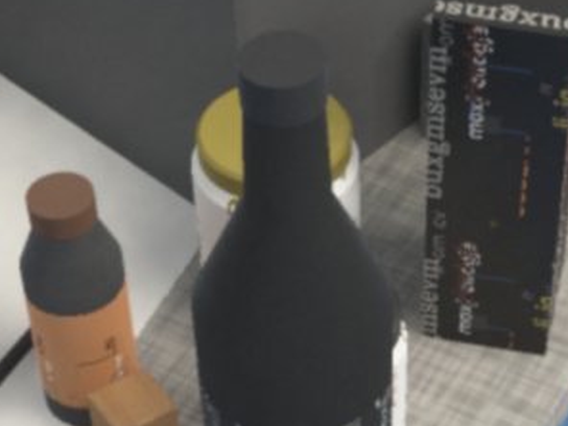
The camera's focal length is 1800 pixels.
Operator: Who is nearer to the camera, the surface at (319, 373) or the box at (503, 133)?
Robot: surface at (319, 373)
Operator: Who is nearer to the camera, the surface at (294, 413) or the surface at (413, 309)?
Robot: surface at (294, 413)
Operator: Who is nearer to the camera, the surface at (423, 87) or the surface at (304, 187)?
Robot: surface at (304, 187)
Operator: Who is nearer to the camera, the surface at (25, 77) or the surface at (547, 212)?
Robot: surface at (547, 212)
